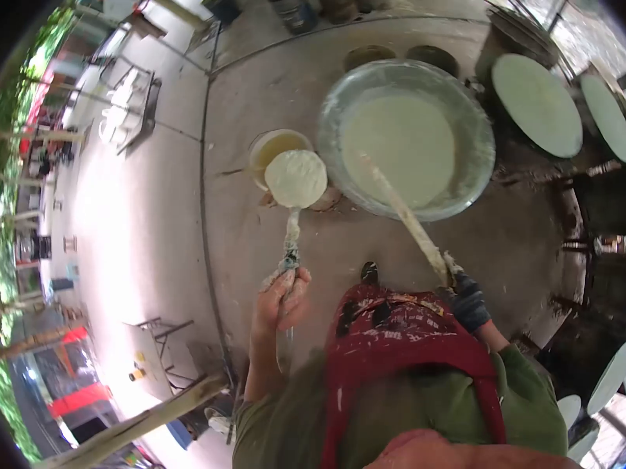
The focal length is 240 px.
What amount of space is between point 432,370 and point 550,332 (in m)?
1.77

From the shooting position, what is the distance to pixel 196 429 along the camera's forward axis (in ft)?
4.43

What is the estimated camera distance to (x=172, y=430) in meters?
1.24

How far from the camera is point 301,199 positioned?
1.261 ft

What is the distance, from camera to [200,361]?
173.5 cm

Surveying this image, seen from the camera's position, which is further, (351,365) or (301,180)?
(301,180)

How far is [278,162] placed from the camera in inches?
14.70

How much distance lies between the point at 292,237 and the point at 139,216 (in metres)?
2.48

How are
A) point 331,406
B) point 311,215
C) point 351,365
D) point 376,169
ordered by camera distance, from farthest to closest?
point 311,215 > point 376,169 > point 351,365 > point 331,406

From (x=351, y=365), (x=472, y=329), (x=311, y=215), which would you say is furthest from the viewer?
(x=311, y=215)

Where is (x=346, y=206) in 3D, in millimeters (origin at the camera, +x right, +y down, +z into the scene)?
(184, -158, 1334)

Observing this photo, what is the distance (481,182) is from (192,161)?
1.97 metres

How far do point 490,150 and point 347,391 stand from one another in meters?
0.76

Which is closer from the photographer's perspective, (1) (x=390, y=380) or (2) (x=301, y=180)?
(1) (x=390, y=380)

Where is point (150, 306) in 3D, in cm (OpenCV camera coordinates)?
(-170.6, 71.4, 200.0)

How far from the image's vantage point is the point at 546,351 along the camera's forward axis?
0.75 m

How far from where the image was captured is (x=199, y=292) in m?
1.70

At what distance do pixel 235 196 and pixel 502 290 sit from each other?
6.085 ft

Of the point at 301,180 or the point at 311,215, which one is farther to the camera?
the point at 311,215

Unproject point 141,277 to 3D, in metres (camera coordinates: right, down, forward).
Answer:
(-1.840, 0.420, 2.062)

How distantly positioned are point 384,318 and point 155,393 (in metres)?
1.81

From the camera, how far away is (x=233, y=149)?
1619 mm

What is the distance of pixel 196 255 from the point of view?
171.0 cm
